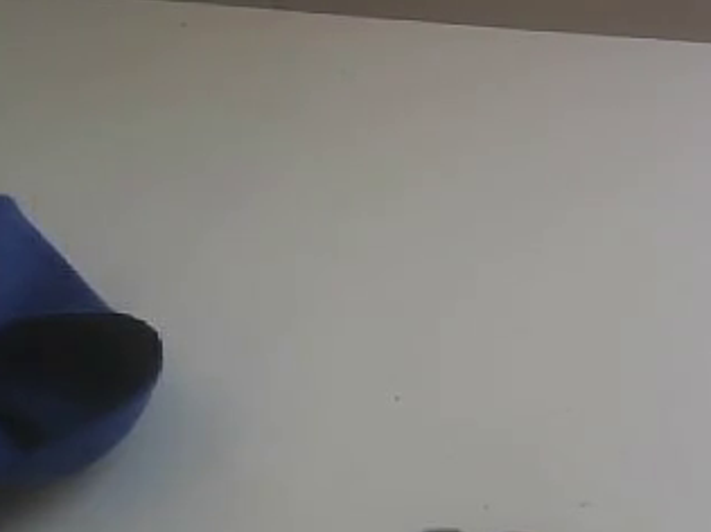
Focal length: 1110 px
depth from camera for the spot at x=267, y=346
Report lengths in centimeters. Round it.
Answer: 43 centimeters
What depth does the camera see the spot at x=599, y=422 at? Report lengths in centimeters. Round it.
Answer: 39 centimeters
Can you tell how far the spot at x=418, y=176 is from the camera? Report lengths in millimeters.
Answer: 554 millimeters
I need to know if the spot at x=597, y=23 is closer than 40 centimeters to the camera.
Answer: no
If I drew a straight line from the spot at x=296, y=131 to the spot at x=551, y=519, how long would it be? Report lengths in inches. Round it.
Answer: 12 inches
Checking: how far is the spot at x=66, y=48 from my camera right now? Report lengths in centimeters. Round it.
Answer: 70 centimeters
